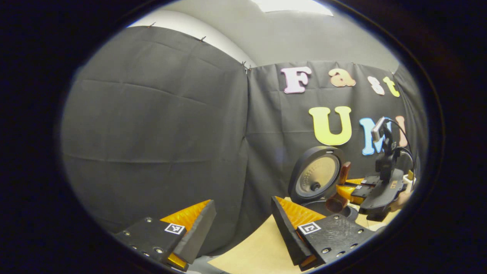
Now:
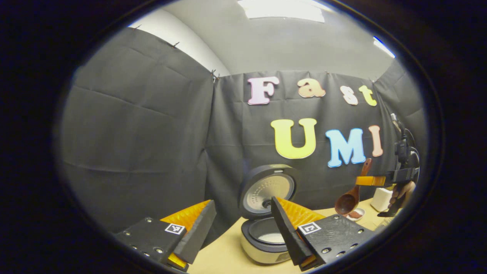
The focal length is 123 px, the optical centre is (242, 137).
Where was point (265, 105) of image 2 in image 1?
[301, 93]
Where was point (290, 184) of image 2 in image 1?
[336, 166]
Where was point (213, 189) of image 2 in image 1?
[253, 176]
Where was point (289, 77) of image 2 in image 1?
[320, 67]
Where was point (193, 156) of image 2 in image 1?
[234, 144]
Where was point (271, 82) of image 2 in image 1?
[304, 72]
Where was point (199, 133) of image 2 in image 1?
[239, 122]
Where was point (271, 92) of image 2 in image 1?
[305, 81]
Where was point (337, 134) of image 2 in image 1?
[370, 122]
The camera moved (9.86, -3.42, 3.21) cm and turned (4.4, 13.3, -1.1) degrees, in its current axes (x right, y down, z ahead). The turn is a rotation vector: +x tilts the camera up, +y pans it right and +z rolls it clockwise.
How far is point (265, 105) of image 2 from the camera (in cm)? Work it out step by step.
Same point in image 1: (301, 93)
Lens distortion: too large to triangulate
Depth by eye ≈ 101.5 cm
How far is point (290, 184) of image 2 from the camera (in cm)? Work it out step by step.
Same point in image 1: (336, 166)
Lens distortion: too large to triangulate
Depth by eye ≈ 42.1 cm
